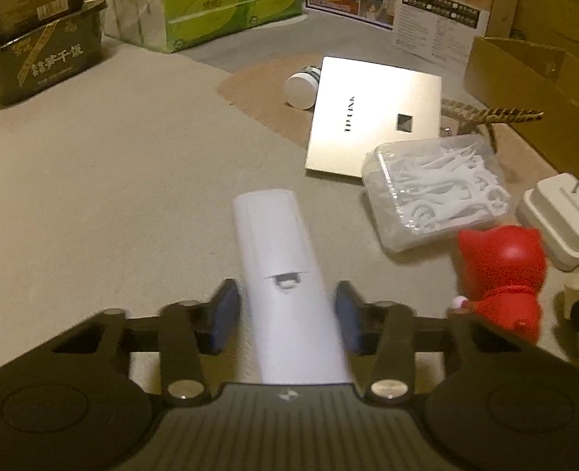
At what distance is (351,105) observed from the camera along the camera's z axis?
222 millimetres

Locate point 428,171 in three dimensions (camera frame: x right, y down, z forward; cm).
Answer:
(7.7, -3.4, 17.9)

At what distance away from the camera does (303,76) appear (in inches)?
10.50

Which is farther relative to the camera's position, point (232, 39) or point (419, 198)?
point (232, 39)

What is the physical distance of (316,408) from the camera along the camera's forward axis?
0.192 ft

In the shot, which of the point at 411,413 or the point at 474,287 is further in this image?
the point at 474,287

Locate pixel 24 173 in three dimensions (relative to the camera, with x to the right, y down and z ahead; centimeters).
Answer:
(-22.4, -4.7, 22.8)

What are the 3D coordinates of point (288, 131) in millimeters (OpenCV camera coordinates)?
(-1, -81, 263)

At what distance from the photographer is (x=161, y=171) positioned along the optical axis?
230 millimetres

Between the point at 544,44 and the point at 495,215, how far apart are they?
0.401m

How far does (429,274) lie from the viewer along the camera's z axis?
0.179 meters

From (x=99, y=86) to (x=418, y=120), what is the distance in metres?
0.338

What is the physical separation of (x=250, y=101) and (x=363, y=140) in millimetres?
125

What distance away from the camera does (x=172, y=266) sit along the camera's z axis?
180mm

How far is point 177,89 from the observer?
0.311 metres

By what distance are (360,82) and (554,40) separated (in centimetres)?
38.7

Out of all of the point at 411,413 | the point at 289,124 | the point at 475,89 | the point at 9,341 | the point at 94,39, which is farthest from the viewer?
the point at 94,39

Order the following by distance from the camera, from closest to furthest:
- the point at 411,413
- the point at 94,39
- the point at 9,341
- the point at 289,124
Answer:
the point at 411,413 < the point at 9,341 < the point at 289,124 < the point at 94,39

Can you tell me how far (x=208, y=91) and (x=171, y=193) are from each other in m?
0.142

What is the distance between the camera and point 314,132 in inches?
8.82

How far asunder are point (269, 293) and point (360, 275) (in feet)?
0.181

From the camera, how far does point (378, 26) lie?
468mm

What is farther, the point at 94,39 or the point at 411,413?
the point at 94,39
